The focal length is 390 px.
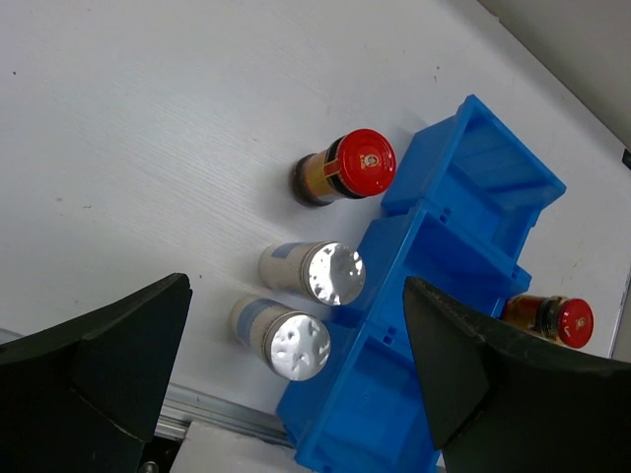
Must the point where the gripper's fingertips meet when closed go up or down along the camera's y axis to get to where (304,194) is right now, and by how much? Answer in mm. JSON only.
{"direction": "up", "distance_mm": 71}

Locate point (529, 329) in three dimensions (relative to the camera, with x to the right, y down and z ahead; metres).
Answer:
(0.314, 0.127, 0.543)

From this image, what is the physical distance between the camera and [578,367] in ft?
0.20

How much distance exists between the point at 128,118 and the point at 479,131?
1.398 feet

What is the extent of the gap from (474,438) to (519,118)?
70.3 cm

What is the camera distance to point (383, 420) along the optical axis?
21.13 inches

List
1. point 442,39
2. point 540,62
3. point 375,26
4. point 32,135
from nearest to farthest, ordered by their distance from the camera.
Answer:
point 32,135, point 375,26, point 442,39, point 540,62

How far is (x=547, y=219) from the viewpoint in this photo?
68.3cm

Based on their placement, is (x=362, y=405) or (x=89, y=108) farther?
(x=362, y=405)

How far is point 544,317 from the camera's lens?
1.695 feet

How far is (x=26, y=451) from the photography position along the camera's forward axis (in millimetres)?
70

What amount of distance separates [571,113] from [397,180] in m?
0.44

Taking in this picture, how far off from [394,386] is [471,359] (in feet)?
1.64

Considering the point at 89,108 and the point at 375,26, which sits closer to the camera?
the point at 89,108

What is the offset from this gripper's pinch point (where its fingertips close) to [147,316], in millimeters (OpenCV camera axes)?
(-42, 6, -36)

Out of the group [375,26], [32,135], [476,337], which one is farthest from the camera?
[375,26]

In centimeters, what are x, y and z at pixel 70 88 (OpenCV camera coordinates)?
(-24.3, -15.6, 39.1)

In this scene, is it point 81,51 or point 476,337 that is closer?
point 476,337

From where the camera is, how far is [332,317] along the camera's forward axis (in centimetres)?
50.5

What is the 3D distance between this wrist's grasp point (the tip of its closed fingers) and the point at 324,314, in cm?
36.5

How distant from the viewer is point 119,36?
0.41m

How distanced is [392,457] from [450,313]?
0.53 meters

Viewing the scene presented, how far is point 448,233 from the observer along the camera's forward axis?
45.5 centimetres

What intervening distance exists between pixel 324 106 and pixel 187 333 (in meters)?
0.33

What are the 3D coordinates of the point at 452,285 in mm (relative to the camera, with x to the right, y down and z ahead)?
(218, 68, 584)

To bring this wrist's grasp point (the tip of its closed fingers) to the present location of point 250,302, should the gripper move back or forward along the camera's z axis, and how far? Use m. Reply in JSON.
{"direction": "forward", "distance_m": 0.283}

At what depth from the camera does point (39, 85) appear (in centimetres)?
38.1
